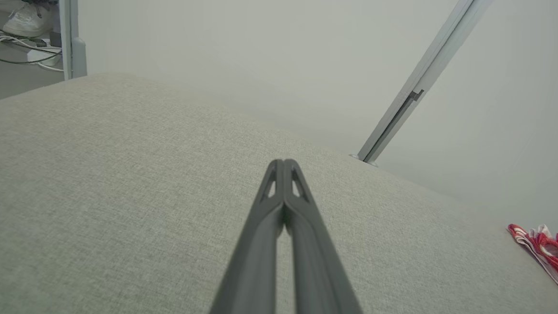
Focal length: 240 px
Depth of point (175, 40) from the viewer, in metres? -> 0.670 m
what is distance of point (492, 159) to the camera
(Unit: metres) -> 0.671 m
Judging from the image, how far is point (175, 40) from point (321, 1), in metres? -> 0.418 m
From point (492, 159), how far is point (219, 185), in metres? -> 0.828 m
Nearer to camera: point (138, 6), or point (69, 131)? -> point (69, 131)
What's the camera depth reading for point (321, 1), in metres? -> 0.555 m
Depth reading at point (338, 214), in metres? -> 0.288 m
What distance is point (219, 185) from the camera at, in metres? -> 0.265 m
